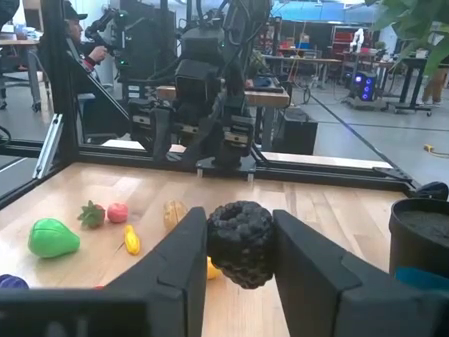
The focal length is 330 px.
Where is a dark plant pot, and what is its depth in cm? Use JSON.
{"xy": [418, 253], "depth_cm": 32.2}
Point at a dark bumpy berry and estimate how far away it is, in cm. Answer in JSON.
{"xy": [240, 221], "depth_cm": 9.8}
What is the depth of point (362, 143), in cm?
366.2
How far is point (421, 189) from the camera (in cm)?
60.3
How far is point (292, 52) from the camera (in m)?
4.924
